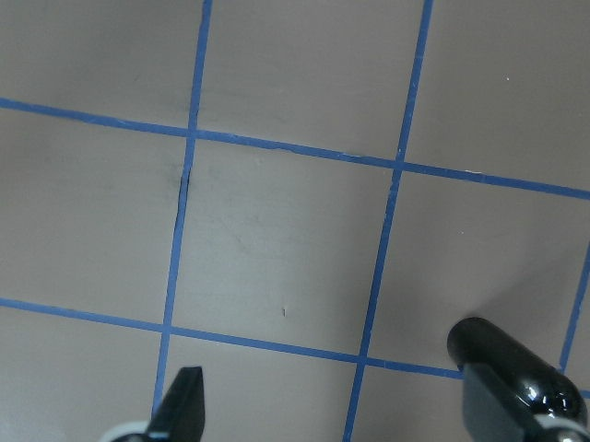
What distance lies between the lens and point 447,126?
0.485m

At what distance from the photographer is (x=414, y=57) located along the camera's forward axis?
18.78 inches

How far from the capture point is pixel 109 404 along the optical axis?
53.3 cm

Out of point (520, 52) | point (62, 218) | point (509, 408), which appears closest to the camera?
point (509, 408)

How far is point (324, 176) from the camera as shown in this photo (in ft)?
1.623

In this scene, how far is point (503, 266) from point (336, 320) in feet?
0.684

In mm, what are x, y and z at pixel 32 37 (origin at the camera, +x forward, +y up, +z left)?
(483, 209, 303)

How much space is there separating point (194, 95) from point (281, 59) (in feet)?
0.353

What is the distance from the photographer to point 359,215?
19.65 inches

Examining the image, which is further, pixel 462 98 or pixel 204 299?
pixel 204 299

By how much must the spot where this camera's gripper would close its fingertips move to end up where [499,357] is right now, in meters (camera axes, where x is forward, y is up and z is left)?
(0.251, -0.075, -0.181)

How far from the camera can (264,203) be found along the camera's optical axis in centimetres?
50.0

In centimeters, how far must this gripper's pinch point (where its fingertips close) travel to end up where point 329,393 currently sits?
39.8

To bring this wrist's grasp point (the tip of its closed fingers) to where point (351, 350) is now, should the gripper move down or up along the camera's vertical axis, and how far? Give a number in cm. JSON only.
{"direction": "down", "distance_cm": 10.0}

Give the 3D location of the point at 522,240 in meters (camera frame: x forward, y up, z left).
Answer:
(0.499, -0.024, -0.261)

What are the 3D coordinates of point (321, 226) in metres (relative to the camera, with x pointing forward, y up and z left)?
(0.502, -0.007, -0.026)

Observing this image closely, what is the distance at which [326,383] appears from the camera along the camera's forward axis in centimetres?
52.4

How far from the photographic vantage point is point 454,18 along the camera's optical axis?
0.471m

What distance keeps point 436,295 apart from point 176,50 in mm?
414

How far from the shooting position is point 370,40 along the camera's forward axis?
0.476 meters

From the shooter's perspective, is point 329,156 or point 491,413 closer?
point 491,413

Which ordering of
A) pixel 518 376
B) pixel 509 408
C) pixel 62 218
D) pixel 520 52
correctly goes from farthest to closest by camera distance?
pixel 62 218
pixel 520 52
pixel 518 376
pixel 509 408

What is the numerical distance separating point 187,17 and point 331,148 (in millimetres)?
217

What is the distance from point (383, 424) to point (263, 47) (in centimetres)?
47.4

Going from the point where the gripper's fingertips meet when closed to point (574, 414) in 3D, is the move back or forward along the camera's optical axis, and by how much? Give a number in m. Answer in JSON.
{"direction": "forward", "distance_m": 0.187}

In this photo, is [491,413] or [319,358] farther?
[319,358]

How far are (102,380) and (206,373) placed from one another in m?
0.130
